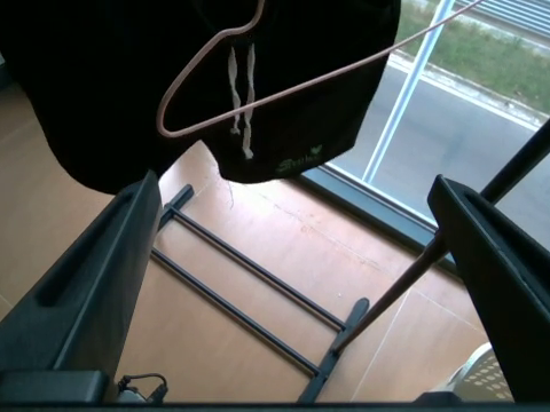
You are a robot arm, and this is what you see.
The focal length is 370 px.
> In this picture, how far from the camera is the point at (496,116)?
The depth is 83.9 centimetres.
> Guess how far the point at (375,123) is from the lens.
Maybe 105.9 centimetres.
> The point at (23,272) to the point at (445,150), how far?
That's roughly 132.1 centimetres.
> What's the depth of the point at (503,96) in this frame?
79.9 centimetres, roughly.
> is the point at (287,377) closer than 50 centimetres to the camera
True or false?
false
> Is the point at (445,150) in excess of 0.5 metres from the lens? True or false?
true
